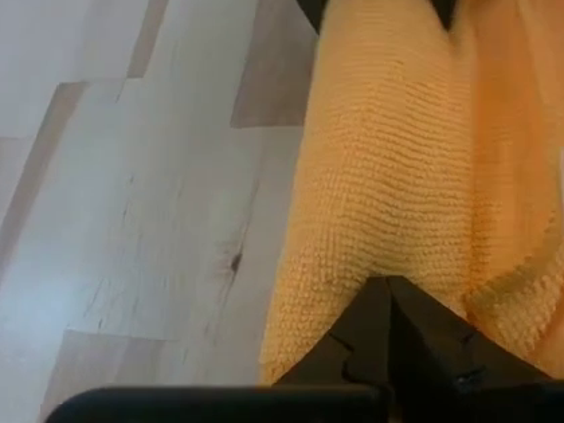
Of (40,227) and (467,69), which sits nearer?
(467,69)

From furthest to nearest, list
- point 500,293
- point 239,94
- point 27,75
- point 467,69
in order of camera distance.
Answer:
1. point 27,75
2. point 239,94
3. point 467,69
4. point 500,293

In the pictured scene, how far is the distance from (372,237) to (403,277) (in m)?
0.012

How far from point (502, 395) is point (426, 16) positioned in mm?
120

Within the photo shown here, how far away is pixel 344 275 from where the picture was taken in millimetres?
102

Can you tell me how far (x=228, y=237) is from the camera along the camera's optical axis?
0.151 m

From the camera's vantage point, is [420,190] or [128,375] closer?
[420,190]

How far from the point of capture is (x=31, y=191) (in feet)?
0.621

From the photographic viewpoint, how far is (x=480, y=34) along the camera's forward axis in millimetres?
136

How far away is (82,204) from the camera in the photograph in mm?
177

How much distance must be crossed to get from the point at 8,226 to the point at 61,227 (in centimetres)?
2.5

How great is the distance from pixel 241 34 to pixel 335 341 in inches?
5.93

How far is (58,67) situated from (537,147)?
0.205 metres

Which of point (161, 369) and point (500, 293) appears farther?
point (161, 369)

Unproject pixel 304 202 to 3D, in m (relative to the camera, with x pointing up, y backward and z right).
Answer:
(0.002, -0.110, 0.006)

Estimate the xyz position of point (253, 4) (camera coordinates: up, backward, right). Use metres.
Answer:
(0.088, -0.189, -0.012)

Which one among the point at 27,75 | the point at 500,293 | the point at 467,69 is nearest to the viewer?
the point at 500,293

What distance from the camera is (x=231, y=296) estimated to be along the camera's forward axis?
0.468 feet

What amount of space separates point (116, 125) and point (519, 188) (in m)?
0.154

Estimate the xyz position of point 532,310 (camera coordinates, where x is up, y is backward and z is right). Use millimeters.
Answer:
(-25, -100, 62)

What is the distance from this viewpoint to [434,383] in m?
0.066

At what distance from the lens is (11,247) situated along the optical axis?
18.1 centimetres

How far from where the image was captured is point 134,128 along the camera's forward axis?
18.4 centimetres
